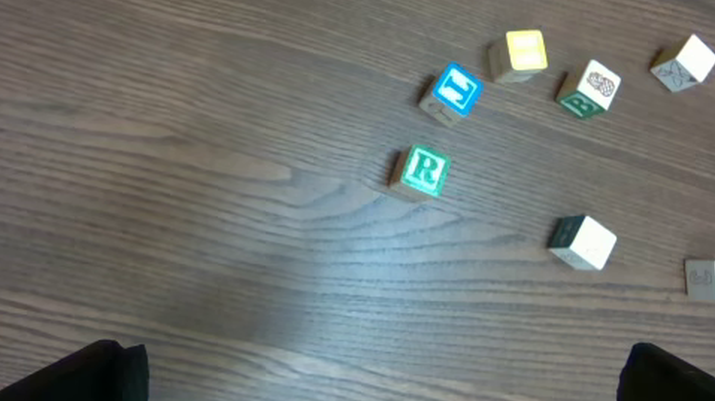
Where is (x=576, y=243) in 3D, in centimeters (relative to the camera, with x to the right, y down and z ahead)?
(16.0, 3.2, 35.1)

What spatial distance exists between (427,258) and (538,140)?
0.441 ft

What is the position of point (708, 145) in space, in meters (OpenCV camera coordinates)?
(0.312, -0.049, 0.424)

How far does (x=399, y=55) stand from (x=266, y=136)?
4.75 inches

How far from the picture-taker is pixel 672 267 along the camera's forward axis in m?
0.401

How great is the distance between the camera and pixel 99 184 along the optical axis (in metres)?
0.319

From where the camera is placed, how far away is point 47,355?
30.1 centimetres

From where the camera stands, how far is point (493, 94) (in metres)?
0.386

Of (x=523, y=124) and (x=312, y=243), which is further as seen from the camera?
(x=523, y=124)

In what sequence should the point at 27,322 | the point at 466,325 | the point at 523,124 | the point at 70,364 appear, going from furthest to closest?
1. the point at 523,124
2. the point at 466,325
3. the point at 27,322
4. the point at 70,364

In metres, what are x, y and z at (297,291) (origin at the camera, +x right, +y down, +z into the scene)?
(-0.041, 0.063, 0.337)

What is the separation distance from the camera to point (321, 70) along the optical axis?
0.359m

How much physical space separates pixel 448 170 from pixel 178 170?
0.640 ft

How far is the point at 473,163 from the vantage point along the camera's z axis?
376 mm

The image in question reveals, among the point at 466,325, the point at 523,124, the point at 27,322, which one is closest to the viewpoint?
the point at 27,322

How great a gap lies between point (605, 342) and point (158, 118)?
1.233 ft

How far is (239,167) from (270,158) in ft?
0.074

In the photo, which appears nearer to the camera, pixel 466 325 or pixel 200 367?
pixel 200 367

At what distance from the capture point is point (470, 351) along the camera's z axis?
1.172ft

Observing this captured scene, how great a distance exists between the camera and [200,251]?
1.073 ft

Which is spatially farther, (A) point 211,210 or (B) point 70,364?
(A) point 211,210

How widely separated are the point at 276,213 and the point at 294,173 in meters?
0.031

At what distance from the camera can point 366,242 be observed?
35.1cm
